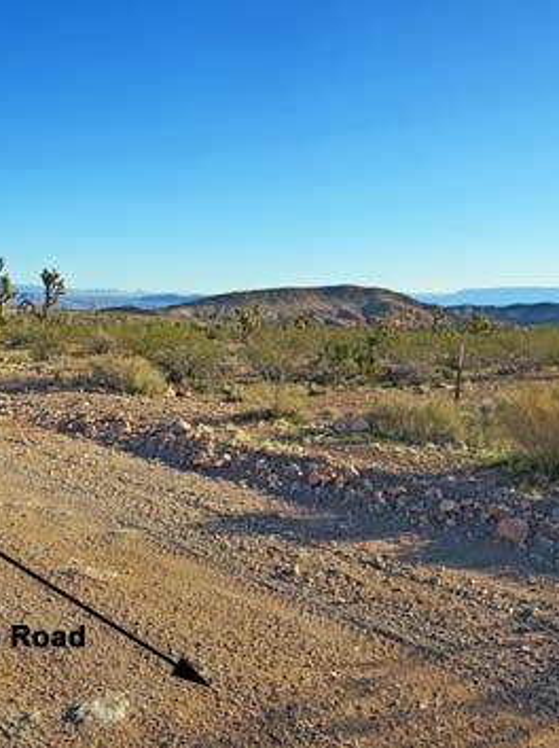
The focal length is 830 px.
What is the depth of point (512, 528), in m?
7.43
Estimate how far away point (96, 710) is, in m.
4.46
